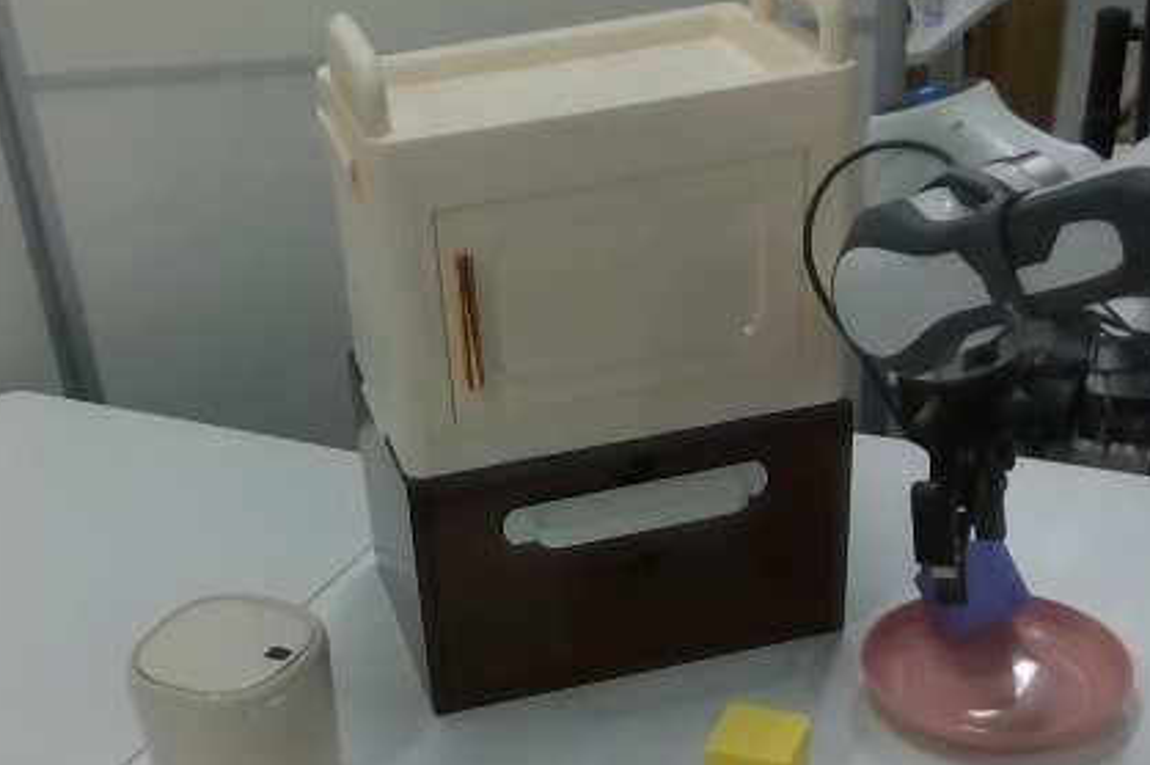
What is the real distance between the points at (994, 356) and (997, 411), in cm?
4.3
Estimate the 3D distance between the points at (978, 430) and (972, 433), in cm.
0.4
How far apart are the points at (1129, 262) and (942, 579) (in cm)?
37.7
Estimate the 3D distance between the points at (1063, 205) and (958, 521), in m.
0.34
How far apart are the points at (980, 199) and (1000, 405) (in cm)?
20.0
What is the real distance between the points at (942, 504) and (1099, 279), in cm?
29.7
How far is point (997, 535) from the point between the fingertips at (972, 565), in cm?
4.4
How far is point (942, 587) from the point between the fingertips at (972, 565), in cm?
5.9
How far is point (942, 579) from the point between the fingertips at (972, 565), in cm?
6.1
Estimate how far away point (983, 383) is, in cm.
110.8
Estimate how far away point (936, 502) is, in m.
1.12
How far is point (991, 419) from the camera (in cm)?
112.1
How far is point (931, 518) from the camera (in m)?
1.13
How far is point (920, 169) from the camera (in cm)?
103.4
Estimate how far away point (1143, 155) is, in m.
0.81
